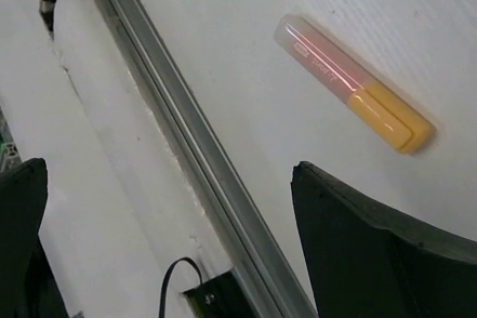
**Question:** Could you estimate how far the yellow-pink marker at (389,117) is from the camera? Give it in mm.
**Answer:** It's roughly 242 mm from the lens.

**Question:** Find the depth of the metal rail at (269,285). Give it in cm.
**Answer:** 38.0 cm.

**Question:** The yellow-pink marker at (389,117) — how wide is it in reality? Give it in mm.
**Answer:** I'd say 23 mm.

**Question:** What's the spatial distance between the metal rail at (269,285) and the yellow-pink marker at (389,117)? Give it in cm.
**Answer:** Best guess: 20.9 cm.

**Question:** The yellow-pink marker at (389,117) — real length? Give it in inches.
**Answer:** 4.7 in or so.

